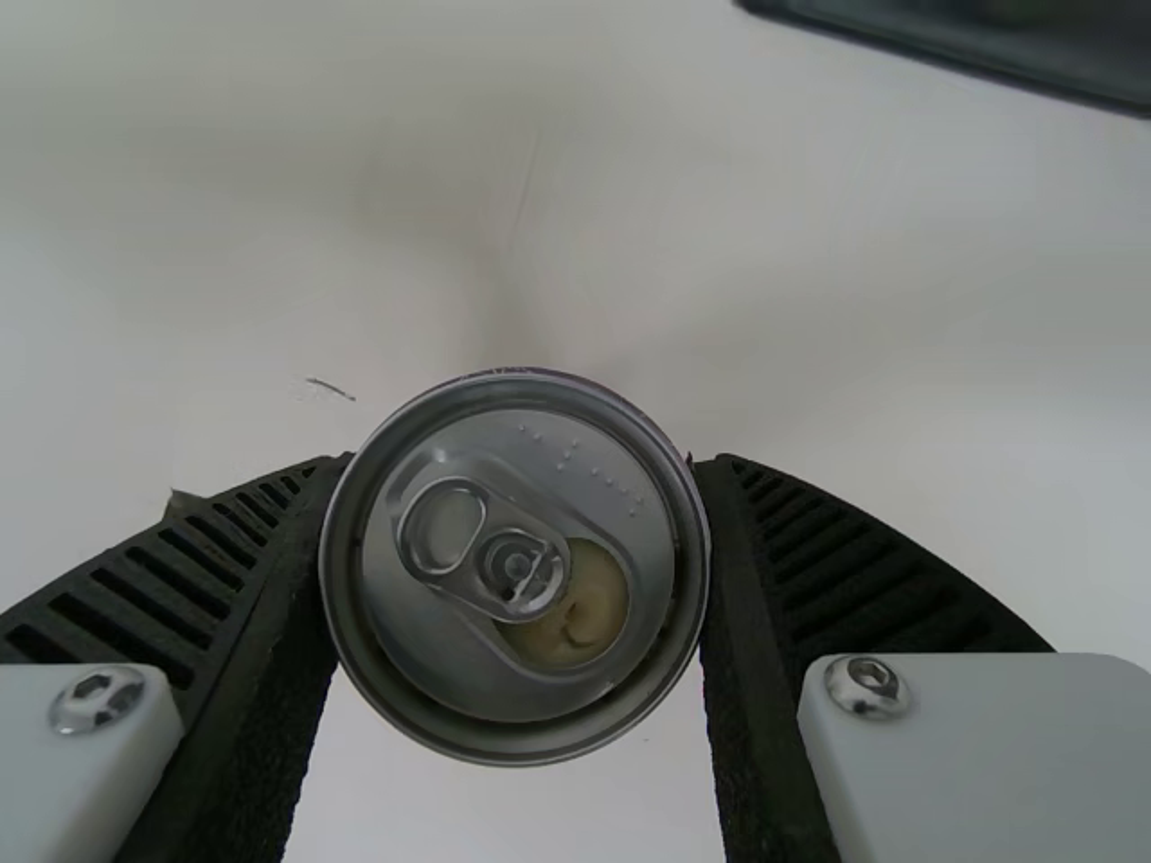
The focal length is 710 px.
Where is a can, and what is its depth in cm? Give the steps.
Pixel: (517, 547)
Endpoints: (515, 369), (515, 765)
Size in pixels = 765 - 369 = 396 px
True size: about 5.4 cm
Distance = focal length * true size / size in pixels = 710 * 5.4 / 396 = 9.7 cm
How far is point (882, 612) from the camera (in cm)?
7.9
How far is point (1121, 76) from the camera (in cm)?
28.0
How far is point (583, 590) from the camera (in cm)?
9.7
